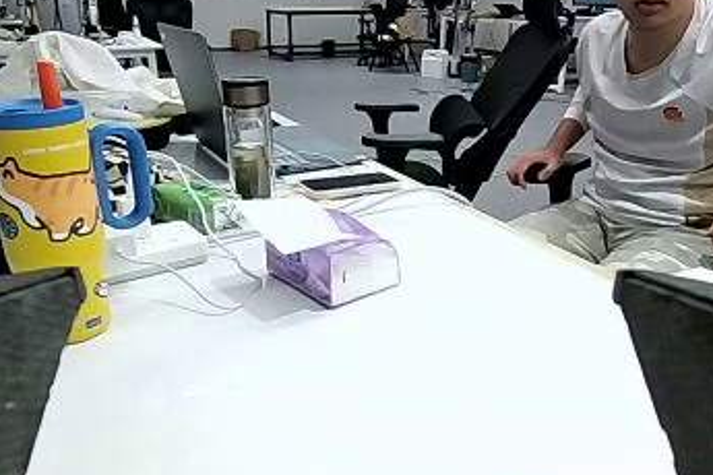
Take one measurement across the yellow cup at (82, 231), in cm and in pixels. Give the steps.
Physical size ≈ 18.0 cm
Edge pixels: (52, 111), (107, 329)
Size in the image = √((107 - 52)² + (329 - 111)²) = 225 px
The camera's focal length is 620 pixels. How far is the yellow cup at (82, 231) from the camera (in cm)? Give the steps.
Distance from the camera = focal length × physical size / size in the image = 620 × 18.0 / 225 = 49.6 cm
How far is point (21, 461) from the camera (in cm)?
7.9
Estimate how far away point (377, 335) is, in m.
0.513
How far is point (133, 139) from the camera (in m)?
0.576
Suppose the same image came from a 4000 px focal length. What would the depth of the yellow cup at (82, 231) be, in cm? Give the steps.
Distance from the camera = focal length × physical size / size in the image = 4000 × 18.0 / 225 = 320.0 cm
